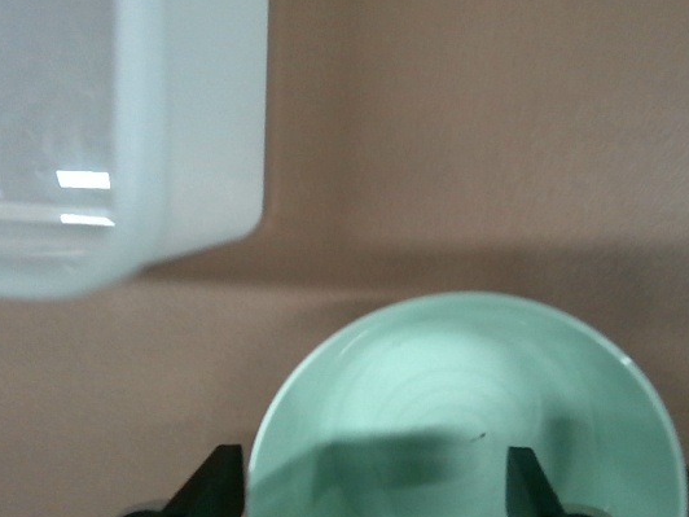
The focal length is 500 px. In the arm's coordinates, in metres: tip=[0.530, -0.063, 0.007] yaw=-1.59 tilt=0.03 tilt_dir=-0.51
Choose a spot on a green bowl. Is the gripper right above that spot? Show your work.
Green bowl: at (377, 464)
Spot straight below the gripper: (376, 464)
Gap right in the picture ≈ 0.000 m
Gap up in the picture ≈ 0.000 m
Picture right, in the arm's axes = (cos(yaw), sin(yaw)) = (cos(-1.59), sin(-1.59)) = (-0.019, -1.000)
Picture up, in the arm's axes = (-sin(yaw), cos(yaw)) = (1.000, -0.019)
Move = gap right · picture right + gap up · picture up = 0.000 · (-0.019, -1.000) + 0.000 · (1.000, -0.019) = (0.000, 0.000) m
Goal = tip + move = (0.530, -0.063) + (0.000, 0.000) = (0.530, -0.063) m
Distance to move = √(0.000² + 0.000²) = 0.000 m
Lined up (within 0.02 m)? 0.000 < 0.02, so yes
